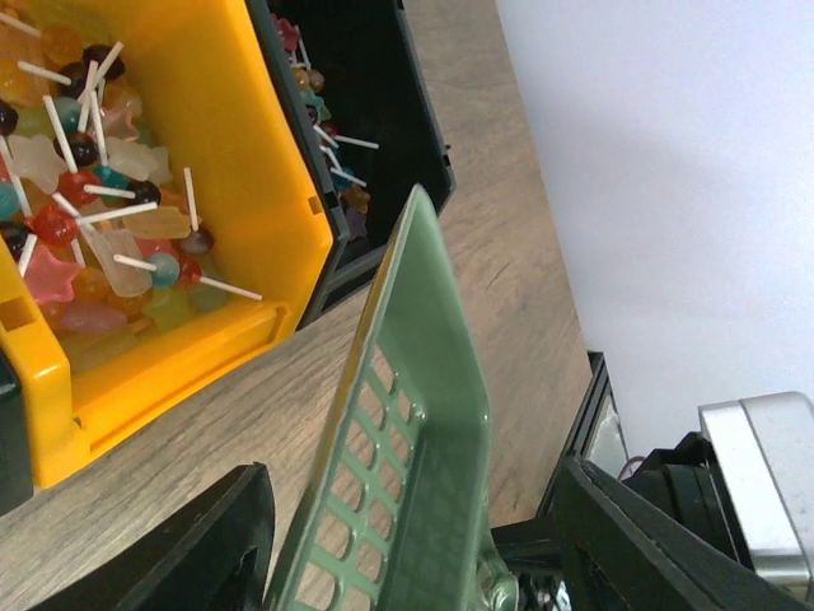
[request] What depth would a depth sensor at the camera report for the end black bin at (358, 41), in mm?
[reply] 292 millimeters.
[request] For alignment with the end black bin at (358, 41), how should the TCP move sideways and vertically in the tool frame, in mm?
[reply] Left 33 millimeters / up 92 millimeters.
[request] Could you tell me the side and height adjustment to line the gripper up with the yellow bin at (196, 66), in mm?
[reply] Left 88 millimeters / up 77 millimeters.
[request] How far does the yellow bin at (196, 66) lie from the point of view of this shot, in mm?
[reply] 200 millimeters.
